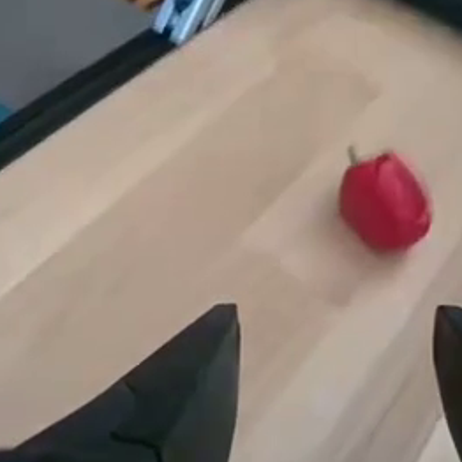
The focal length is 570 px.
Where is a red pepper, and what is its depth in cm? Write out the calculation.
Location: (383, 201)
Endpoints: (381, 251), (390, 153)
Apparent size = √((390 − 381)² + (251 − 153)²) = 98 px
Actual size ≈ 3.5 cm
Depth = focal length × actual size ÷ apparent size = 570 × 3.5 ÷ 98 = 20.4 cm
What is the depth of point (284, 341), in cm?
18.7
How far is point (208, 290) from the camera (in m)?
0.194
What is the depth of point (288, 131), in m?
0.244
